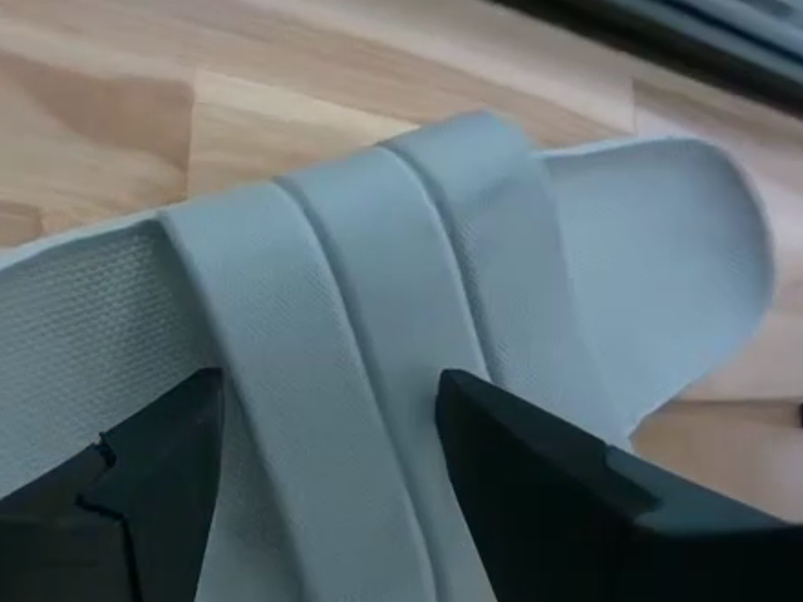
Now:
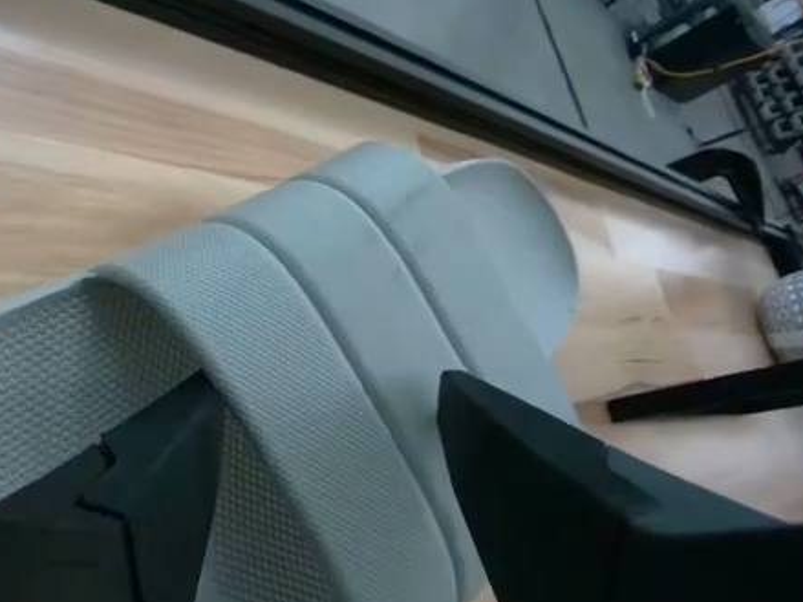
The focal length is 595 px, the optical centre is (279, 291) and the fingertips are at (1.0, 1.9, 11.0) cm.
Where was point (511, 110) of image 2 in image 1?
[776, 60]
